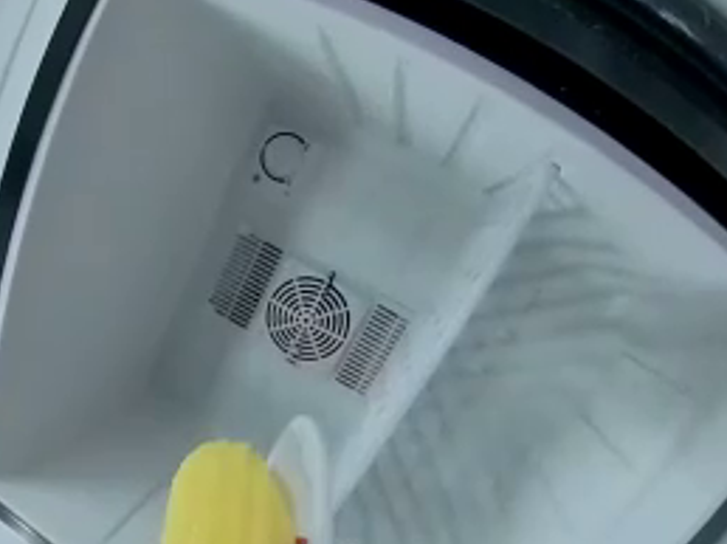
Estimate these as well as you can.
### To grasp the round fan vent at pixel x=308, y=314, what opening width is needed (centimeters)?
7.9 centimeters

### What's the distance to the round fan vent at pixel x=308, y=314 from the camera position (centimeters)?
40.1 centimeters

